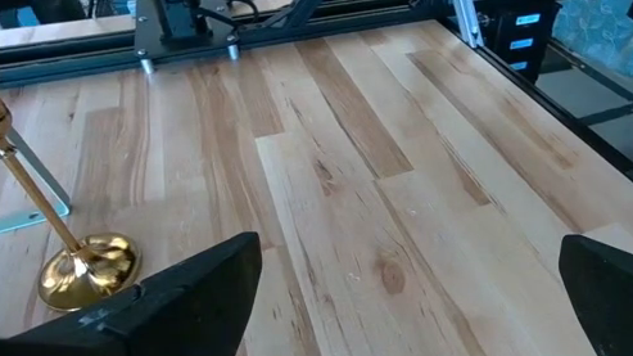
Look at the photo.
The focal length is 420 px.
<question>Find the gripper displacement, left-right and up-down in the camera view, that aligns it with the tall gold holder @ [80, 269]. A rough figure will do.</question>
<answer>22cm to the left and 10cm down, roughly.</answer>
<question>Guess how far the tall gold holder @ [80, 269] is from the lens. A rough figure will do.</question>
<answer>The depth is 30cm.</answer>
